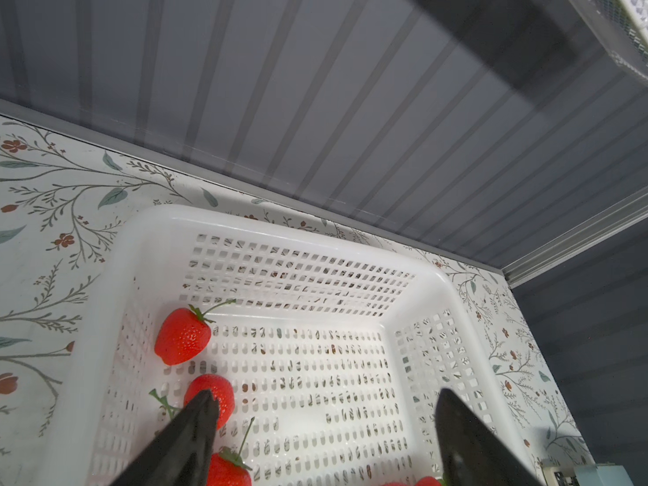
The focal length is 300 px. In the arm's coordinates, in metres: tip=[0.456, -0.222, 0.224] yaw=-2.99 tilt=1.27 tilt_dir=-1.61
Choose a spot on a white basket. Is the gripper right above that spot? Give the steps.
White basket: at (340, 344)
Where the gripper would land: (188, 476)
Offset right in the image ≈ 0.138 m
Offset up in the image ≈ 0.124 m
Image right, in the arm's axes = (cos(yaw), sin(yaw)) = (cos(-2.99), sin(-2.99)) = (-0.989, -0.151)
Image up, in the arm's axes = (-sin(yaw), cos(yaw)) = (0.151, -0.989)
Move = offset right × image right + offset up × image up = 0.138 × (-0.989, -0.151) + 0.124 × (0.151, -0.989) = (-0.118, -0.143) m
New position = tip + move = (0.456, -0.222) + (-0.118, -0.143) = (0.338, -0.365) m
Distance to move = √((-0.118)² + (-0.143)²) = 0.185 m
Lined up (within 0.02 m)? 0.185 ≥ 0.02, so no
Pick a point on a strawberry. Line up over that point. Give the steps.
Strawberry: at (184, 335)
Where the gripper would land: (188, 476)
Offset right in the image ≈ -0.034 m
Offset up in the image ≈ 0.081 m
Image right, in the arm's axes = (cos(yaw), sin(yaw)) = (cos(-2.99), sin(-2.99)) = (-0.989, -0.151)
Image up, in the arm's axes = (-sin(yaw), cos(yaw)) = (0.151, -0.989)
Move = offset right × image right + offset up × image up = -0.034 × (-0.989, -0.151) + 0.081 × (0.151, -0.989) = (0.046, -0.075) m
New position = tip + move = (0.456, -0.222) + (0.046, -0.075) = (0.502, -0.297) m
Distance to move = √(0.046² + (-0.075)²) = 0.088 m
Already lined up (within 0.02 m)? 0.088 ≥ 0.02, so no
